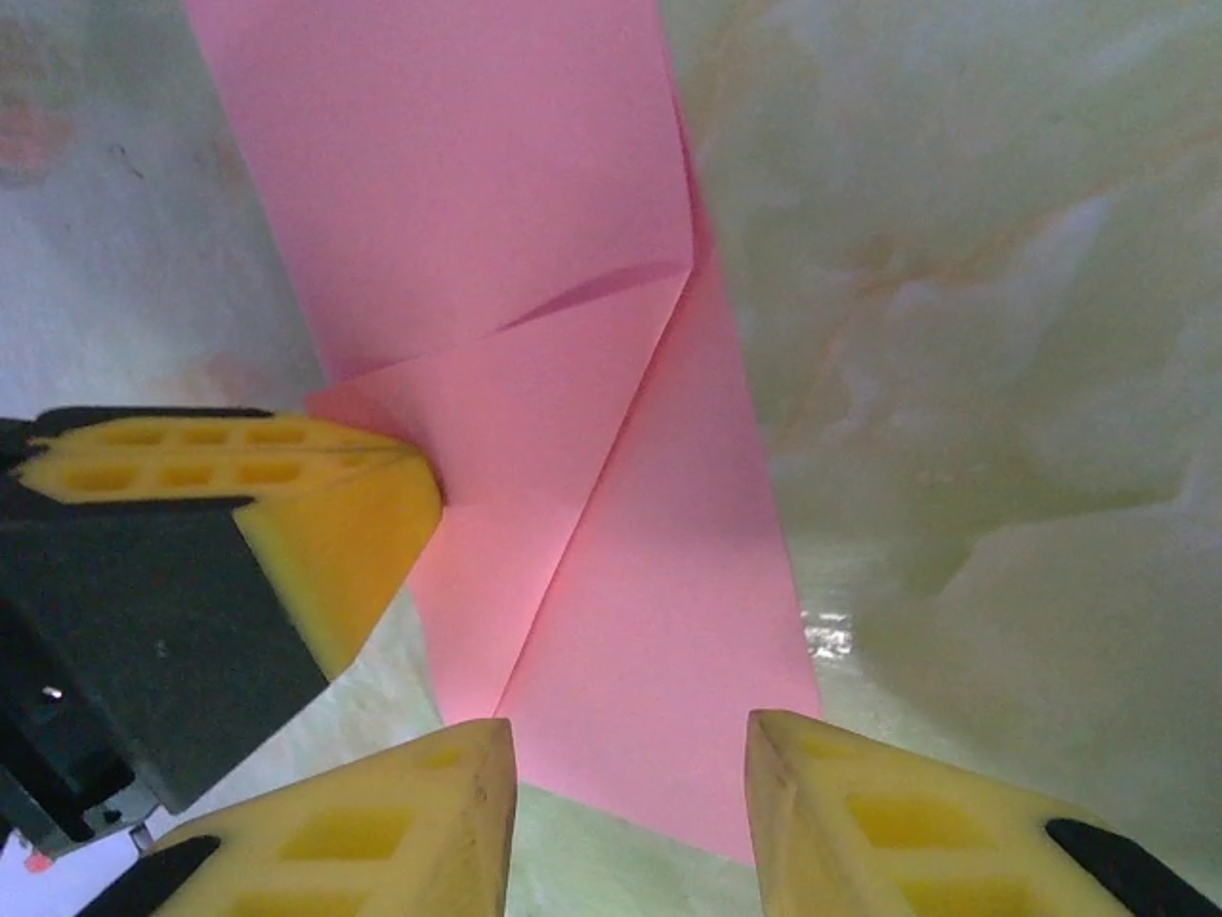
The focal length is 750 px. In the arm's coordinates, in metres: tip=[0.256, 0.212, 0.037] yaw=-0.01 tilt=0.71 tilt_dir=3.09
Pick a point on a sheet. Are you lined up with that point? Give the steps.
Sheet: at (495, 193)
Going straight down, the gripper lands at: (742, 649)
Gap right in the image ~ -0.045 m
Gap up in the image ~ 0.064 m
Image right, in the arm's axes = (cos(yaw), sin(yaw)) = (cos(-0.01), sin(-0.01)) = (1.000, -0.010)
Image up, in the arm's axes = (-sin(yaw), cos(yaw)) = (0.010, 1.000)
Move = gap right * image right + gap up * image up = -0.045 * (1.000, -0.010) + 0.064 * (0.010, 1.000) = (-0.044, 0.064) m
Target = tip + move = (0.256, 0.212) + (-0.044, 0.064) = (0.212, 0.276) m
Distance to move = sqrt((-0.044)**2 + 0.064**2) = 0.078 m
Lined up (within 0.02 m)? 0.078 >= 0.02, so no
